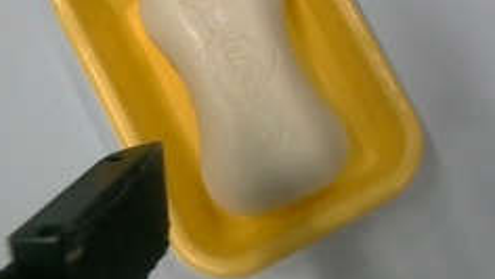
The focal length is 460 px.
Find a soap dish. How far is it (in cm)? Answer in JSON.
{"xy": [227, 244], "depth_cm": 15.5}
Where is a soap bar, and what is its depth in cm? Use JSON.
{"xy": [212, 13], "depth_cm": 14.8}
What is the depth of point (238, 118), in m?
0.147
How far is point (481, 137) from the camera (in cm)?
19.6
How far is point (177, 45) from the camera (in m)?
0.151
